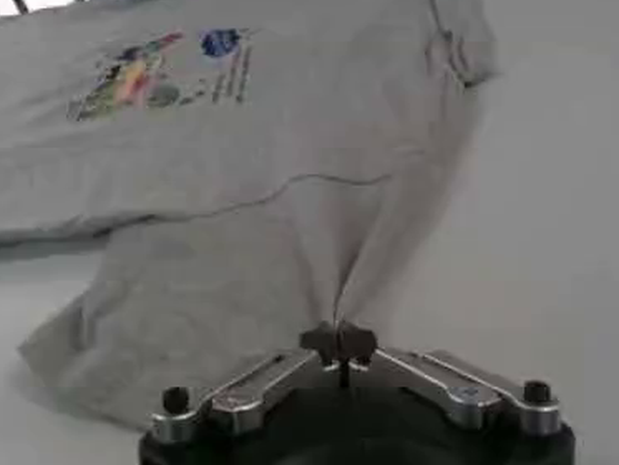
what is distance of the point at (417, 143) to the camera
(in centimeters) Approximately 32.3 cm.
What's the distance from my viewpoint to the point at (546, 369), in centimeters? 20.6 cm from the camera.
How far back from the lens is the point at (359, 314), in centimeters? Approximately 24.4 cm.
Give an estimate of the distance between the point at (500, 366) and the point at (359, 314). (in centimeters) approx 6.3 cm
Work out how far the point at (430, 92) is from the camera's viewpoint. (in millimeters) I'd say 360 mm.
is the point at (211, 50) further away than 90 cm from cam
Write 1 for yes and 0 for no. 0
